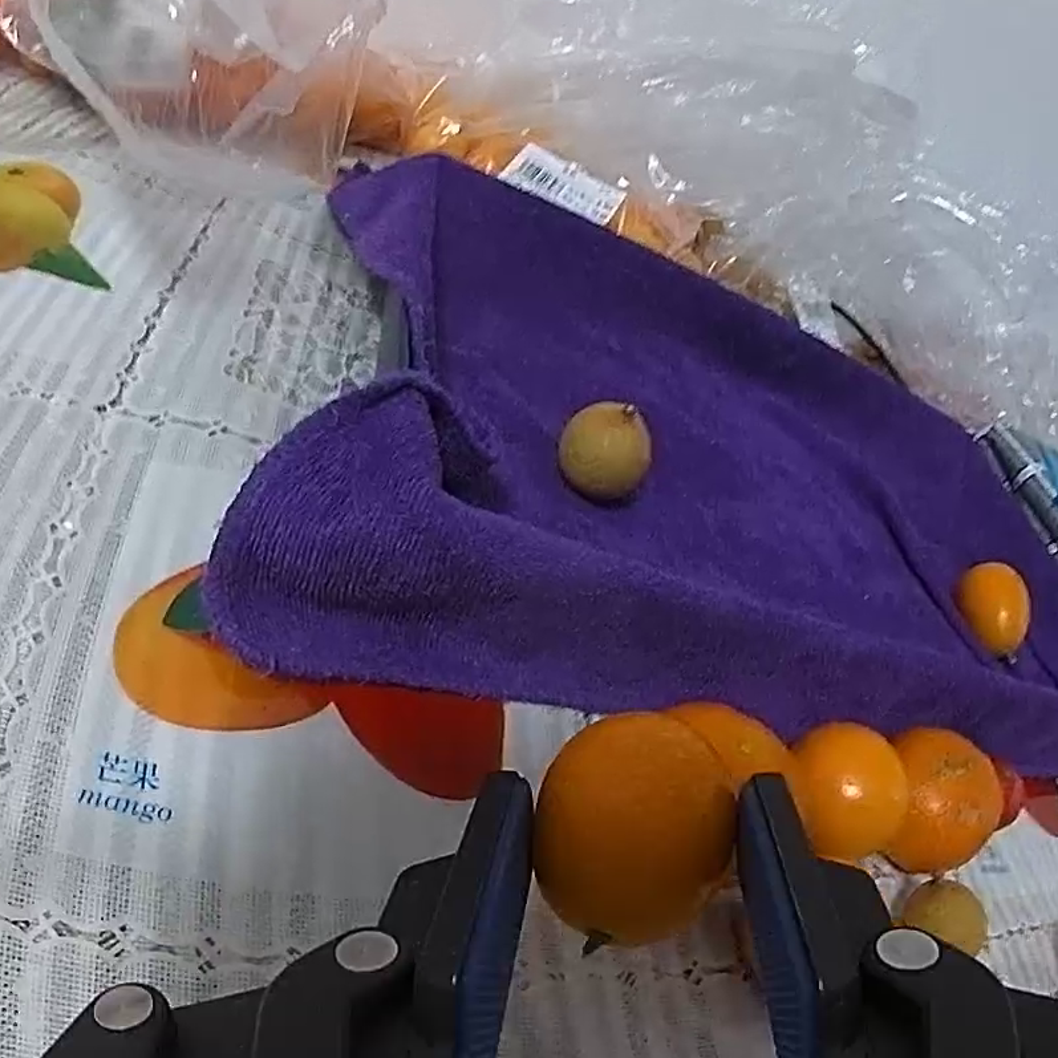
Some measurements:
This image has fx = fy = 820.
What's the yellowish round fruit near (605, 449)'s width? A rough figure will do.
Approximately 26 mm.

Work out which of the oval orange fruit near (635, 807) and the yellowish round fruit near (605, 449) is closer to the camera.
The oval orange fruit.

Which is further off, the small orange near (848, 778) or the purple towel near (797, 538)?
The purple towel.

